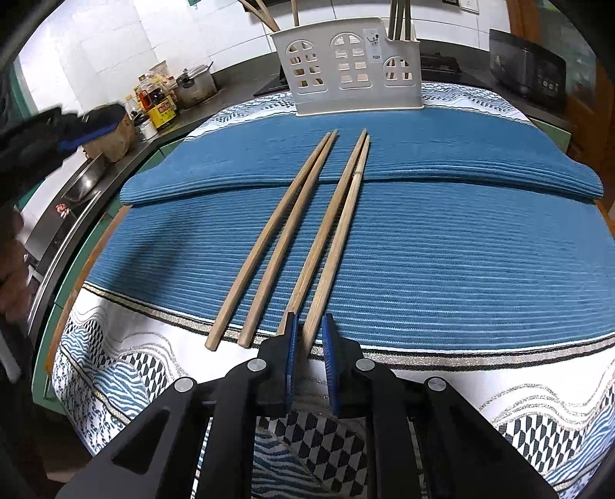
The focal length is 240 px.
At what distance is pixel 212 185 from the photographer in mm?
237

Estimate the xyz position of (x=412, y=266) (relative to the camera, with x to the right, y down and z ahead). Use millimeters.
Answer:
(66, 3, 137)

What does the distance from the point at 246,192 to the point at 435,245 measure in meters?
0.179

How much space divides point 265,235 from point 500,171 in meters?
0.217

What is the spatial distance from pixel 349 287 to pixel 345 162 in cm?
12.5

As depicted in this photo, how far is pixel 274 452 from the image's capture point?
0.301 ft

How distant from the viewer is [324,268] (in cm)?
14.6

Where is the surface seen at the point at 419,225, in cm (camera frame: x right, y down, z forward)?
(8.0, -2.6, 15.3)

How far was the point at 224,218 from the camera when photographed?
0.210m

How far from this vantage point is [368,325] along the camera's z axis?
0.124 m

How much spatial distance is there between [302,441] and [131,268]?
238 millimetres

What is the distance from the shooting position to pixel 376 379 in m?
0.070

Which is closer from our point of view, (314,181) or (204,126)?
(314,181)

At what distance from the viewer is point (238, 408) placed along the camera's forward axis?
0.057 metres

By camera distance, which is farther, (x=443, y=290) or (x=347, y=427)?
(x=443, y=290)

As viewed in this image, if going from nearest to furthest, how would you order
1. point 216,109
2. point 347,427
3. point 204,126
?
point 347,427 → point 204,126 → point 216,109

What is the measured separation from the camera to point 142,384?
0.128m

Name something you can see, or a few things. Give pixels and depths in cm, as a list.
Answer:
- blue cloth (461,238): 13.8 cm
- white perforated utensil holder (354,69): 22.8 cm
